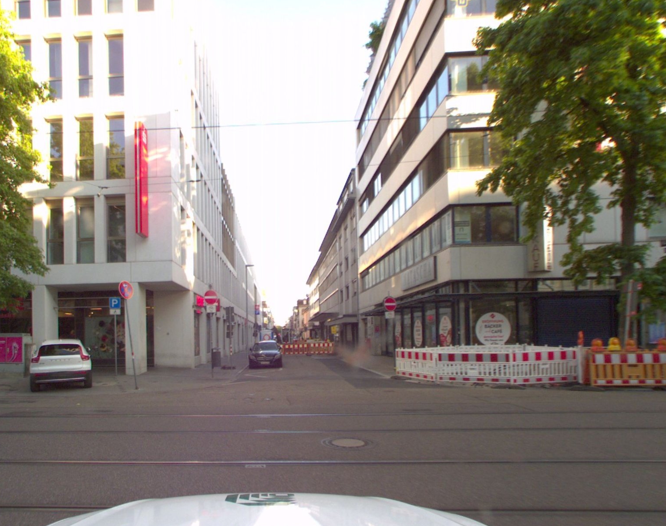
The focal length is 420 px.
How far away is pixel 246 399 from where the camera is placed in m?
10.2

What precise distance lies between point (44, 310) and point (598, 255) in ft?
66.1

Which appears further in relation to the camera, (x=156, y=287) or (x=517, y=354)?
(x=156, y=287)

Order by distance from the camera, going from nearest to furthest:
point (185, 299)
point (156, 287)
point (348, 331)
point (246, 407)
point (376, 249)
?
point (246, 407)
point (156, 287)
point (185, 299)
point (376, 249)
point (348, 331)

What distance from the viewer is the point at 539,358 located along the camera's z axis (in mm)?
13379

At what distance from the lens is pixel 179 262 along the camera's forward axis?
17793 millimetres

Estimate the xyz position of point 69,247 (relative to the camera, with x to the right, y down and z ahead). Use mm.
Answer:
(-10929, -745, 16134)

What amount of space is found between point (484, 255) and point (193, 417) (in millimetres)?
14376

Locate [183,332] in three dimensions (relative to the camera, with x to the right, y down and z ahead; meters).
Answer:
(-7.39, 3.28, 19.54)

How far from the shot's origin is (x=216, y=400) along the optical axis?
9825mm

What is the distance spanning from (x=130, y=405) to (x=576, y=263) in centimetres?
1437

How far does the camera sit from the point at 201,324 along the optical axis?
2352 centimetres

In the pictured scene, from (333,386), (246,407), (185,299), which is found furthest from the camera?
(185,299)

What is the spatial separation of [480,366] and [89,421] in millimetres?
13293

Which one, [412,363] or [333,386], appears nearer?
[333,386]

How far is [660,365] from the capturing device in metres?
13.4

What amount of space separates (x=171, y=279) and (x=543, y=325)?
15366 mm

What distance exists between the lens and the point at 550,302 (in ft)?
63.0

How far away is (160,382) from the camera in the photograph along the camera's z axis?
1391 centimetres

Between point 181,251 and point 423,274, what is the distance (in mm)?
11386

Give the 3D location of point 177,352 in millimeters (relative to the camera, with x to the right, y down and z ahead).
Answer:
(-7650, 4240, 19367)

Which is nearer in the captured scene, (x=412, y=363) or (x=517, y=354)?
(x=517, y=354)

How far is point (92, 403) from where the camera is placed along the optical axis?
9242 millimetres
